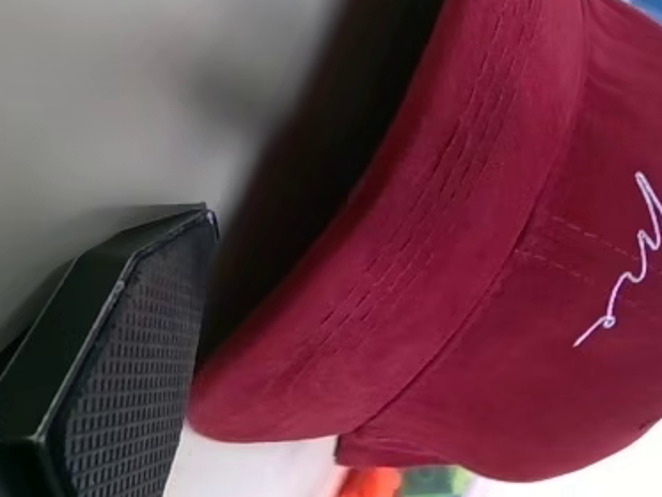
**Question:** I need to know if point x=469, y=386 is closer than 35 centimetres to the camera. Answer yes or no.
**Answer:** yes

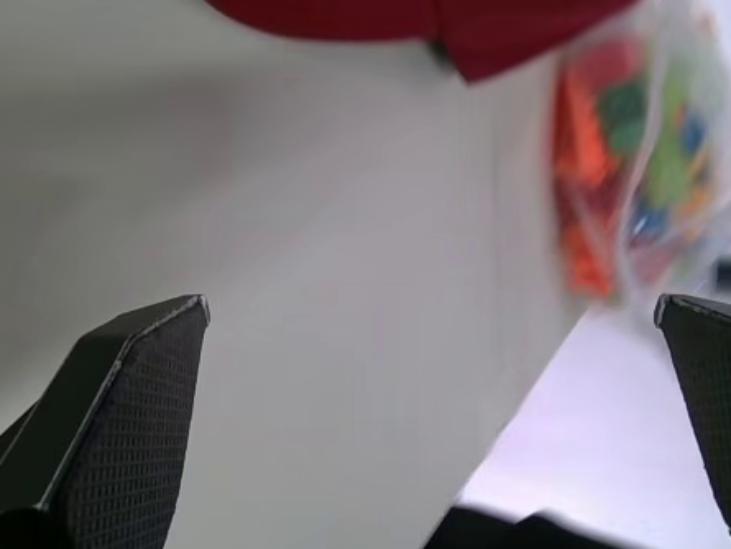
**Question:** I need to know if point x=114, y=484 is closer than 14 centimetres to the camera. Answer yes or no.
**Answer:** yes

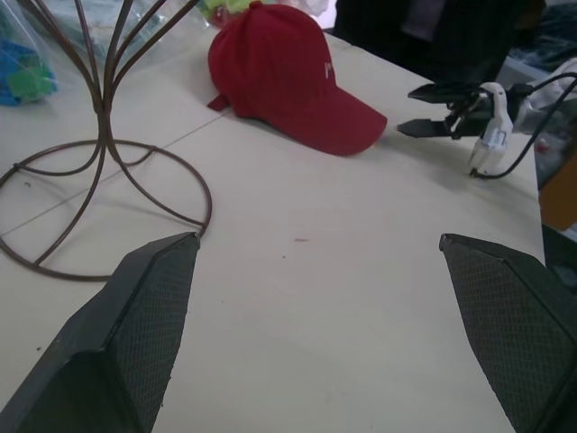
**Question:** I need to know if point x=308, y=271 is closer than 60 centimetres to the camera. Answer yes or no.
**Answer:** yes

